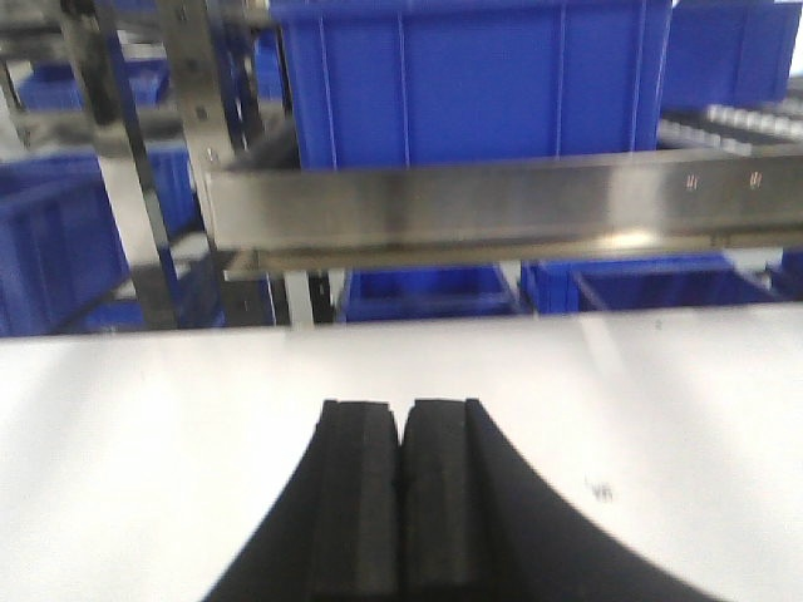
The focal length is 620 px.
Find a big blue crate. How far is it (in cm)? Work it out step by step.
Location: (403, 82)
Edge pixels: (291, 84), (660, 84)
Apparent span = 660 − 291 = 369 px
True span ≈ 32.2 cm
Distance from the camera = focal length × true span ÷ apparent span = 620 × 32.2 ÷ 369 = 54.1 cm
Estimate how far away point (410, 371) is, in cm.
57.9
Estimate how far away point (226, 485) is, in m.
0.473
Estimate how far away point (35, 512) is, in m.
0.457
